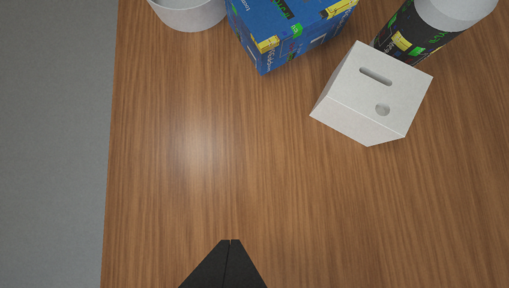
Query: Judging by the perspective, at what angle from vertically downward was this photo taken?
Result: around 9 degrees
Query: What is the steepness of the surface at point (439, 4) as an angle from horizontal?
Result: around 55 degrees
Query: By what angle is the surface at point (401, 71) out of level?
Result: around 0 degrees
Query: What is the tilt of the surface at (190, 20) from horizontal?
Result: around 87 degrees
